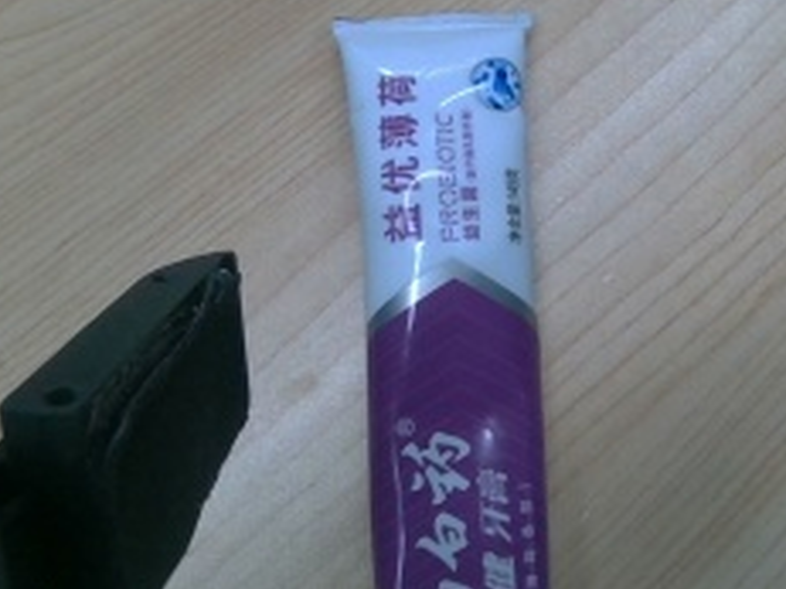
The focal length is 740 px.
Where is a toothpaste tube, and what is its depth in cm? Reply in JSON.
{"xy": [433, 66], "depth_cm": 16.4}
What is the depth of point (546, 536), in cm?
14.3
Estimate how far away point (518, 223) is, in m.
0.158
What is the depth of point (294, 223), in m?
0.174
